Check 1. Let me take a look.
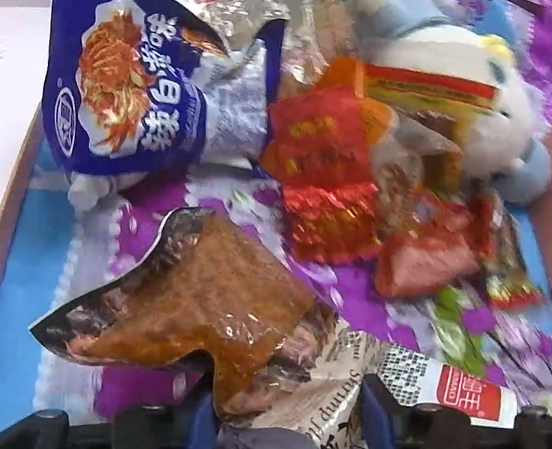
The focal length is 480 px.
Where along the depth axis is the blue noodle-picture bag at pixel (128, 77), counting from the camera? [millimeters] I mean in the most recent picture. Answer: Its depth is about 236 mm.
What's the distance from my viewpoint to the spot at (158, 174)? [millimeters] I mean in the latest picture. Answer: I'd estimate 292 mm.
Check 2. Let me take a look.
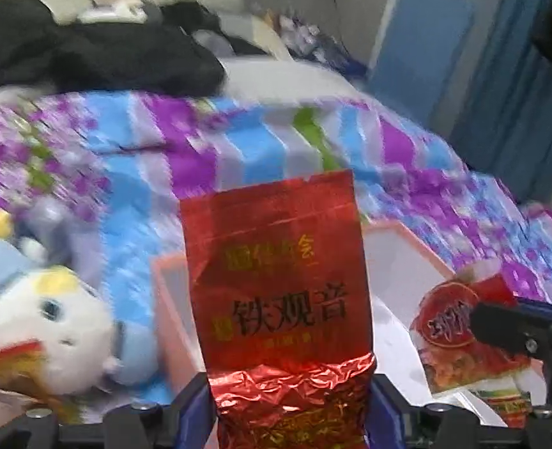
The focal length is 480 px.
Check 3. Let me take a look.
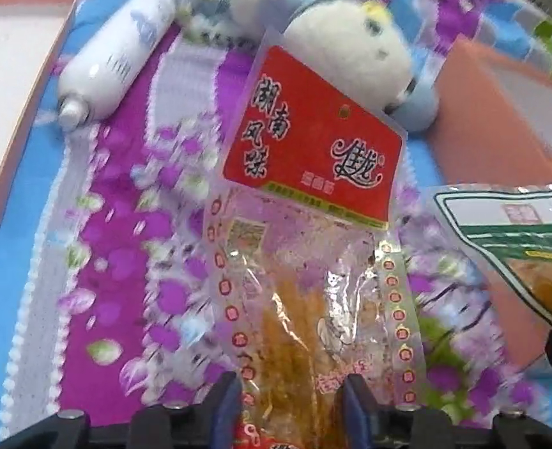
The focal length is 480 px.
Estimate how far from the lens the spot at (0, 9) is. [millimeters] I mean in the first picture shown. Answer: Approximately 361 mm.
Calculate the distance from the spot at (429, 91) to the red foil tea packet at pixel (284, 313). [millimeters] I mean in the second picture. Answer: Best guess: 1743 mm.
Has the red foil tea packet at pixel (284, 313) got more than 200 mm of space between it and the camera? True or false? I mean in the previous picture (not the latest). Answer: False.
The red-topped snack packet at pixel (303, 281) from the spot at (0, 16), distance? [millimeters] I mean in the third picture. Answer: Around 533 mm, point to point.
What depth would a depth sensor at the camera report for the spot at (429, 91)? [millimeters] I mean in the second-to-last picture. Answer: Looks like 1696 mm.
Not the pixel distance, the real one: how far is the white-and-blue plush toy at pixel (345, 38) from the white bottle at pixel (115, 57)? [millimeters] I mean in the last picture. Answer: About 207 mm.
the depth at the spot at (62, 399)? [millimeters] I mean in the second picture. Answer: It's about 383 mm away.
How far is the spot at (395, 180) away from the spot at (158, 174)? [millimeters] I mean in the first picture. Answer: Roughly 151 mm in a straight line.
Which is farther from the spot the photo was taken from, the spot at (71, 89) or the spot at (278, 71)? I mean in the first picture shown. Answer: Looks like the spot at (278, 71).
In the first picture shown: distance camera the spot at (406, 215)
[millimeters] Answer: The camera is 314 mm from the spot at (406, 215).
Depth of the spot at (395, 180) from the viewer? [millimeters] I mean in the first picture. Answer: Approximately 305 mm.
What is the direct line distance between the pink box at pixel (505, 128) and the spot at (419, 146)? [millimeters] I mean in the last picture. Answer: Approximately 132 mm.
